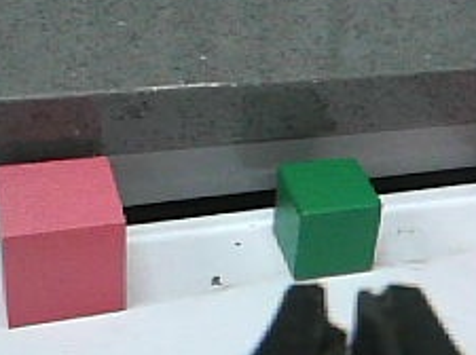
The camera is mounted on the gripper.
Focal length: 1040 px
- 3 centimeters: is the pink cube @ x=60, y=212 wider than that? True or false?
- True.
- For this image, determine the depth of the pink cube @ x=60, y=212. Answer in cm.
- 52.3 centimeters.
